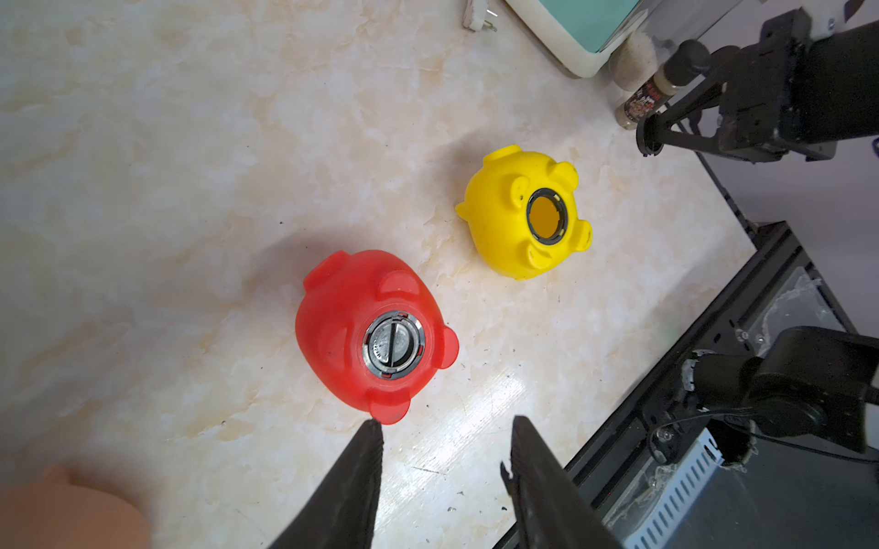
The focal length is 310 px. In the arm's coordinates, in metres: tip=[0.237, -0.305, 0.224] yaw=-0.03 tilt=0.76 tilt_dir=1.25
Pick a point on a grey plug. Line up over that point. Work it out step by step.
Grey plug: pixel (392, 349)
Going straight down, the gripper lands at: (395, 388)
Gap right in the picture ~ -0.004 m
Gap up in the picture ~ 0.024 m
Picture right, in the arm's axes = (cos(yaw), sin(yaw)) = (cos(-0.03), sin(-0.03)) = (1.000, -0.030)
Picture up, in the arm's axes = (-sin(yaw), cos(yaw)) = (0.030, 1.000)
Move = gap right * picture right + gap up * picture up = -0.004 * (1.000, -0.030) + 0.024 * (0.030, 1.000) = (-0.003, 0.024) m
Target = tip + move = (0.237, -0.305) + (-0.003, 0.024) = (0.234, -0.281) m
Length of the move = sqrt((-0.003)**2 + 0.024**2) = 0.024 m
Lined up before moving (within 0.02 m)? 0.024 >= 0.02, so no
